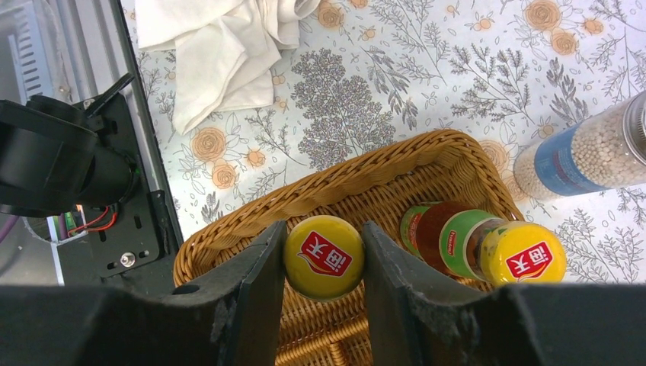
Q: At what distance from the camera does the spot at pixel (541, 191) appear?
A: 31.7 centimetres
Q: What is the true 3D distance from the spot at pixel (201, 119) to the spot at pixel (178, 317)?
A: 35.0 centimetres
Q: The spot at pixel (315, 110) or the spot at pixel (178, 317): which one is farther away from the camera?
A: The spot at pixel (315, 110)
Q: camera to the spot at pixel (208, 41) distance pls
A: 33.8 centimetres
